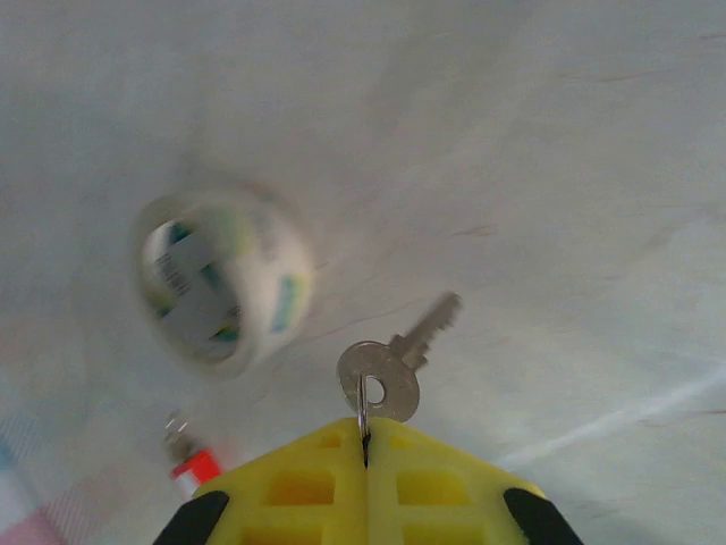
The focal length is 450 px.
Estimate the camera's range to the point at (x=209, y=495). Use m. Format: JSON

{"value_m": 0.063}

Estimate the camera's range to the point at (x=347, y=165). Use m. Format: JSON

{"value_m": 0.216}

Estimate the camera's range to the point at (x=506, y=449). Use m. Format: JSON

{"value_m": 0.214}

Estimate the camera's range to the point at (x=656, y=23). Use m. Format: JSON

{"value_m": 0.140}

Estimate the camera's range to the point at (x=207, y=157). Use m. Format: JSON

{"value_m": 0.267}

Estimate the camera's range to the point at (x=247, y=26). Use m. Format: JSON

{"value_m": 0.224}

